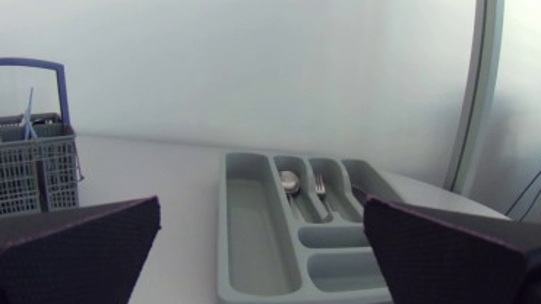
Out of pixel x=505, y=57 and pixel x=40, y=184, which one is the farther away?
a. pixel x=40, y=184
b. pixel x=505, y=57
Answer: b
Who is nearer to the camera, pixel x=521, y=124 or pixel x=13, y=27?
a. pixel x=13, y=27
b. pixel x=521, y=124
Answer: a
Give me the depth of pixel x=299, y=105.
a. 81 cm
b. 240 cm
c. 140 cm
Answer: a
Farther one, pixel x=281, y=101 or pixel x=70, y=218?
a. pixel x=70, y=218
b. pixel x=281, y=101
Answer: b
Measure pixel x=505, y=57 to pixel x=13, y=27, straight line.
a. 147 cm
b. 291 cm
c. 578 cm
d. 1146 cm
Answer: a
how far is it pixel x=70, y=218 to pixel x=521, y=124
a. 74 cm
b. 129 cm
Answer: b
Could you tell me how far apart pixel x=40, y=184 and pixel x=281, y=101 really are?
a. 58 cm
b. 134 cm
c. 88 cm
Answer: a
